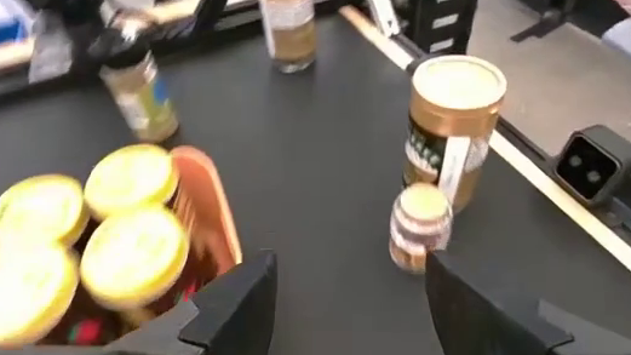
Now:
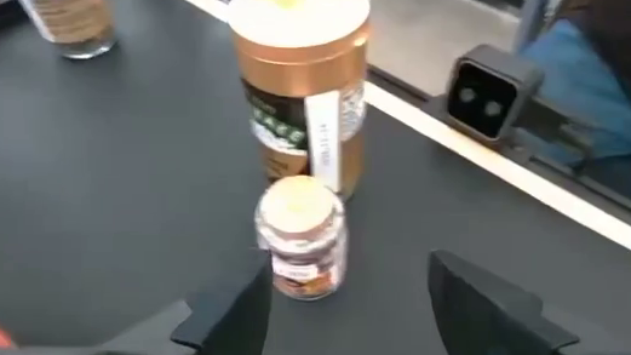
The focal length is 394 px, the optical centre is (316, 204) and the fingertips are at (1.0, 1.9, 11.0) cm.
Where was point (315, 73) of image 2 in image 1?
[458, 124]
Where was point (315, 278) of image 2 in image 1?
[421, 256]
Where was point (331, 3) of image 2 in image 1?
[481, 84]
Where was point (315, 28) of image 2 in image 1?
[466, 97]
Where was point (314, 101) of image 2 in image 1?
[453, 140]
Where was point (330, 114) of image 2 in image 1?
[461, 151]
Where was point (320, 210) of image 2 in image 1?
[438, 209]
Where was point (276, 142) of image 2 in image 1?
[419, 160]
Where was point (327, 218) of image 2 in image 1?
[440, 217]
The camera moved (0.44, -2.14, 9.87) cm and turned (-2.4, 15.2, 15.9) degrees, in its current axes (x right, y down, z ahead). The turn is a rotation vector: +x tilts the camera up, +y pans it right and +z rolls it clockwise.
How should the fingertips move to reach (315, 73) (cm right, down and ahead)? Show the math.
In image 1: (458, 124)
Lens distortion: small
Without the rotation = (458, 124) rotated by (2.4, -15.2, -15.9) degrees = (322, 91)
Disparity in y = 91 - 73 = 18 px
Pixels from centre = 91 - 204 = -113 px
Depth = (focal length · move down - pixels from centre · move ahead) / disparity = (394 · (-2.14) - (-113) · 9.87) / 18 = (-843.16 - (-1115.31)) / 18 = 272.15 / 18 = 15.1 cm
Right of the camera = (x - centre x) · depth / focal length = (315 - 316) · 15.1 / 394 = 0.0 cm
Down from the camera = (y - centre y) · depth / focal length = (73 - 204) · 15.1 / 394 = -5.0 cm
Offset = (right, down, depth) - fingertips = (0.0, -5.0, 15.1) - (1.0, 1.9, 11.0) = (-1.0, -6.9, 4.1) cm
Is that point where the fingertips would close? no
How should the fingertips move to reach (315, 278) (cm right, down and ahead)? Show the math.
In image 1: (421, 256)
Lens distortion: small
Without the rotation = (421, 256) rotated by (2.4, -15.2, -15.9) degrees = (323, 222)
Disparity in y = 222 - 278 = -56 px
Pixels from centre = 222 - 204 = 18 px
Depth = (focal length · move down - pixels from centre · move ahead) / disparity = (394 · (-2.14) - 18 · 9.87) / (-56) = (-843.16 - 177.66) / (-56) = -1020.82 / (-56) = 18.2 cm
Right of the camera = (x - centre x) · depth / focal length = (315 - 316) · 18.2 / 394 = 0.0 cm
Down from the camera = (y - centre y) · depth / focal length = (278 - 204) · 18.2 / 394 = 3.4 cm
Offset = (right, down, depth) - fingertips = (0.0, 3.4, 18.2) - (1.0, 1.9, 11.0) = (-1.0, 1.5, 7.2) cm
Is that point where the fingertips would close? no
